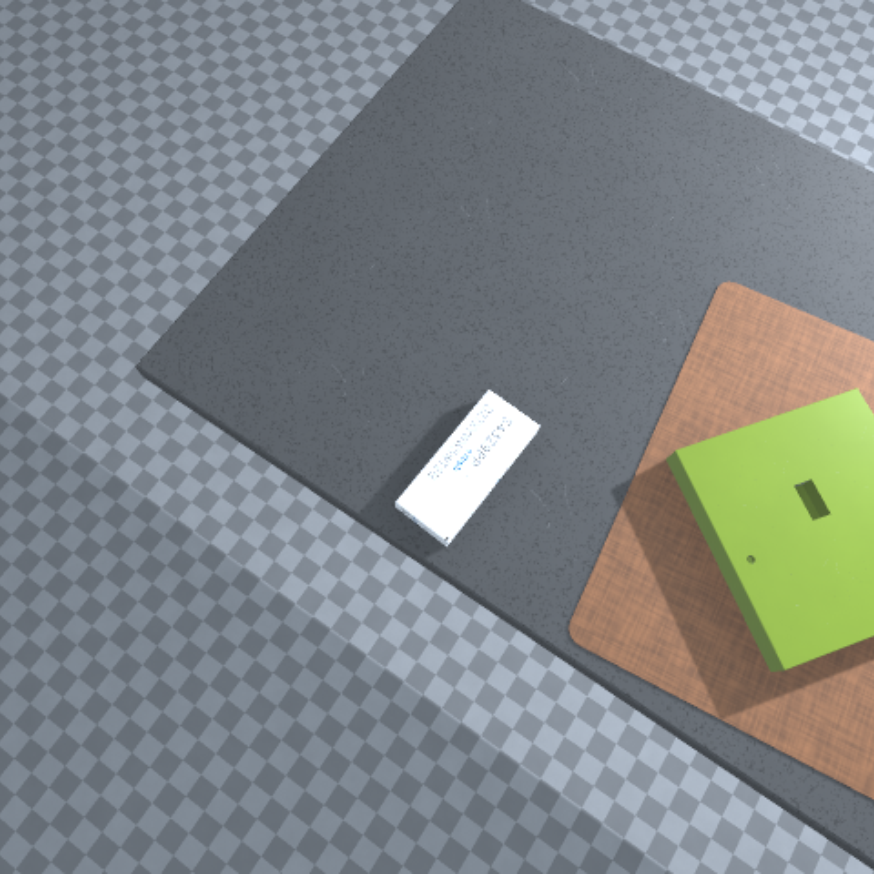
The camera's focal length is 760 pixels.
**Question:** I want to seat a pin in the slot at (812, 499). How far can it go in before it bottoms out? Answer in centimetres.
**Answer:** 1.6

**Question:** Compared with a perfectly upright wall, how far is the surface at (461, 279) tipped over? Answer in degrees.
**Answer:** 90

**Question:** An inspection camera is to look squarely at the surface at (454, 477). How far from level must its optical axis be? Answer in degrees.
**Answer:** 90

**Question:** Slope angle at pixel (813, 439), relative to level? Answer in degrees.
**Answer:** 0

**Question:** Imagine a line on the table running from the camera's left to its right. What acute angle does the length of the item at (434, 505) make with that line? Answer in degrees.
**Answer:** 52

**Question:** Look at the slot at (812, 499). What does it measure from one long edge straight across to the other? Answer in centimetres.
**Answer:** 1.7

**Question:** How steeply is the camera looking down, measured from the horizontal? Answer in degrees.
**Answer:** 70

